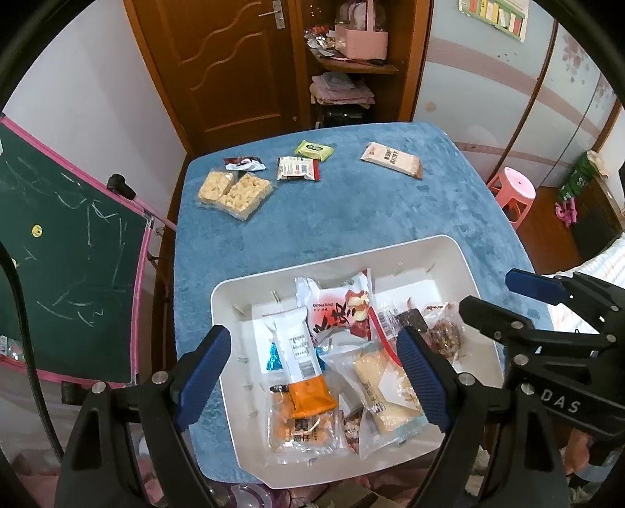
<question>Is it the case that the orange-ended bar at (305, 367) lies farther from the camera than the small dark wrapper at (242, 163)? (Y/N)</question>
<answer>N.</answer>
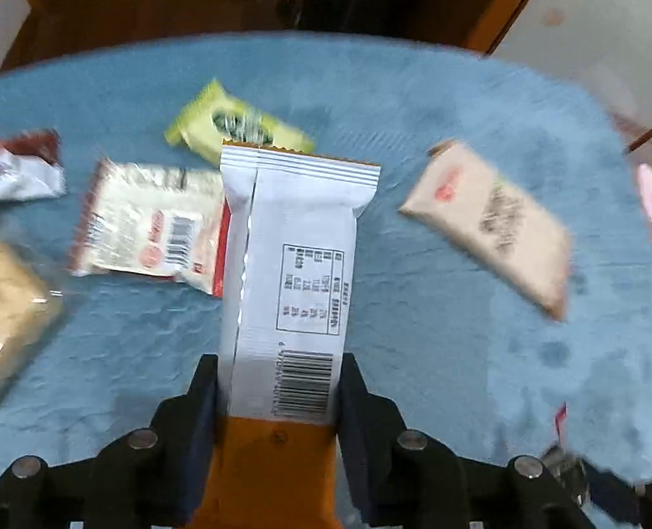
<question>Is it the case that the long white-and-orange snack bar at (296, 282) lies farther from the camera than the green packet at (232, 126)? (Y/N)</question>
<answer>N.</answer>
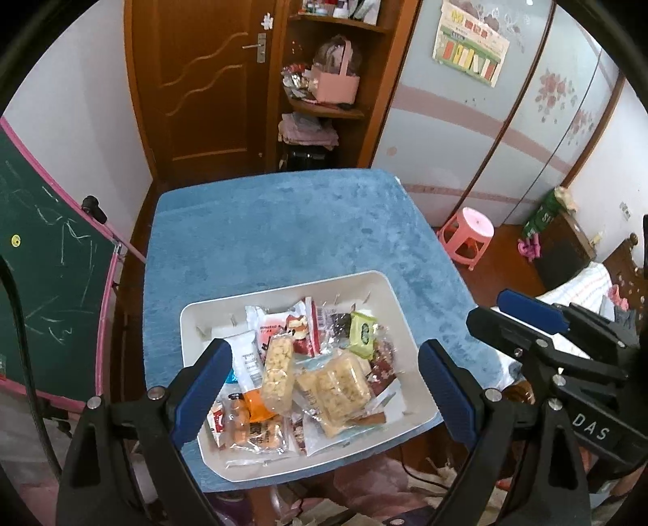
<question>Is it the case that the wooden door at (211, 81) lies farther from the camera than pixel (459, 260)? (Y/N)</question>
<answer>N.</answer>
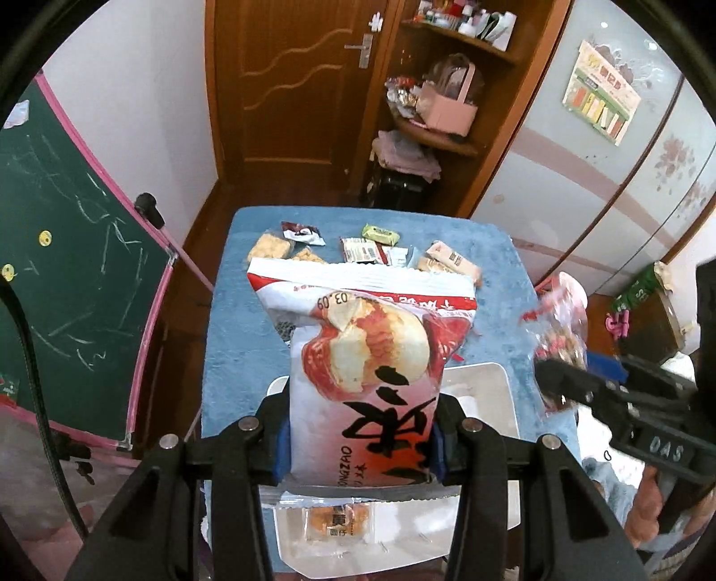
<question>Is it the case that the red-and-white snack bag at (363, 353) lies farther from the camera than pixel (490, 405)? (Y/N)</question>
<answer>N.</answer>
